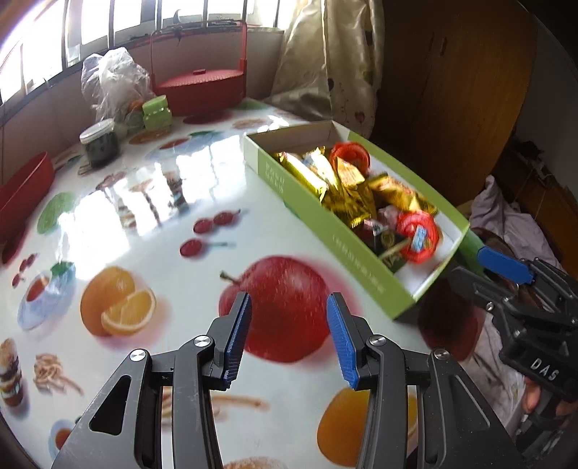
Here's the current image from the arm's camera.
Between point [339, 396] and point [351, 321], the one that comes first in depth is point [351, 321].
Point [324, 388] has a depth from the camera of 120 millimetres.
Of point [263, 341] and point [419, 158], the camera is farther from point [419, 158].
Of point [143, 308] and point [258, 148], the more remote from the camera is point [258, 148].
